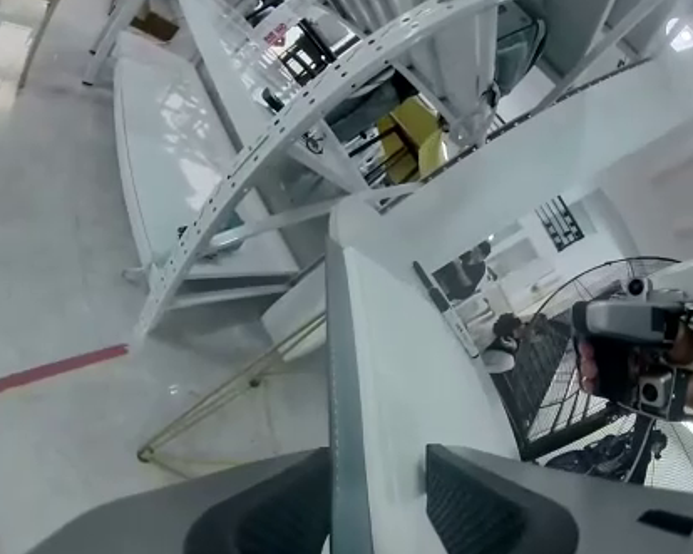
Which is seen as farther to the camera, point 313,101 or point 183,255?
point 183,255

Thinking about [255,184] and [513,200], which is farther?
[513,200]

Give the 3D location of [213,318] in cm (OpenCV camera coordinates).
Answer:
(-46.1, 13.2, 82.7)

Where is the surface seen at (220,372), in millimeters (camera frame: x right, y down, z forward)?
(-408, 289, 733)

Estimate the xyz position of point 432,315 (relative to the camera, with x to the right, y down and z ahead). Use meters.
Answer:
(0.098, 0.043, 0.275)

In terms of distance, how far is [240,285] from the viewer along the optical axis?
88.7 centimetres

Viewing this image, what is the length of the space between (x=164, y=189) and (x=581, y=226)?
21.665ft

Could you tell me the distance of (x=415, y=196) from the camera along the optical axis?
729mm

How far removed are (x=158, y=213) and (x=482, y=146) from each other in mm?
920

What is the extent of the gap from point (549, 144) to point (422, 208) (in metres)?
0.418

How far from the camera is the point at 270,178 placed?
1.177 metres

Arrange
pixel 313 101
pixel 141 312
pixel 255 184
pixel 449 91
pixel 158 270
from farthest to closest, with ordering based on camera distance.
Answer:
pixel 449 91, pixel 141 312, pixel 158 270, pixel 255 184, pixel 313 101

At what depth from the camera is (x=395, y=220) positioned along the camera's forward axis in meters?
0.756

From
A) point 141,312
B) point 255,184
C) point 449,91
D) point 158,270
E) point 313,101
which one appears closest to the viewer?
point 313,101

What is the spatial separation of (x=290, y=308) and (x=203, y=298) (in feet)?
1.078

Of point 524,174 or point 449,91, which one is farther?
point 449,91

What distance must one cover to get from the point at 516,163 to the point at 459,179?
0.170 m

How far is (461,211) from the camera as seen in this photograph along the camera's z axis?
0.675 m

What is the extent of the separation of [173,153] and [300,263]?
0.646 meters

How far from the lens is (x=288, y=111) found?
14.29 inches

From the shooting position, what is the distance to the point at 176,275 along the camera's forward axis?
501mm

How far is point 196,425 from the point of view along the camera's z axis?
59.1cm

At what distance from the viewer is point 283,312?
3.180ft
